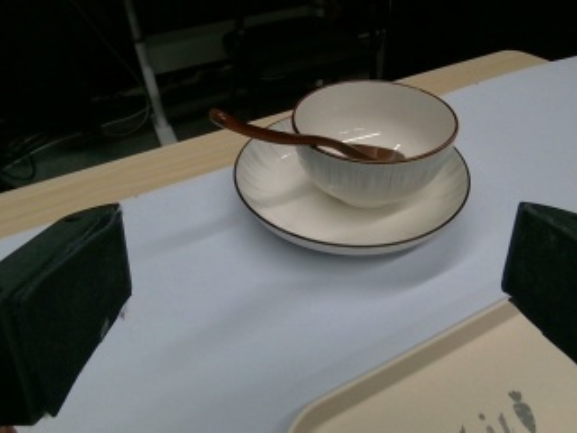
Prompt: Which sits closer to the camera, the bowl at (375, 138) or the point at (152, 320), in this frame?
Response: The point at (152, 320).

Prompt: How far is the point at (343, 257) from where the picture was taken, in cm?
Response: 28.0 cm.

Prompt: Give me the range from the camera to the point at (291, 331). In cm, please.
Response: 23.7 cm.

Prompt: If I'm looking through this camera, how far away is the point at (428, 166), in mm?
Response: 249 mm.

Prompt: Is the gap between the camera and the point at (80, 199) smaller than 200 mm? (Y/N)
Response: N.

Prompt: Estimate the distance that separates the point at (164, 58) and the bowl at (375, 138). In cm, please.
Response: 142.4 cm.

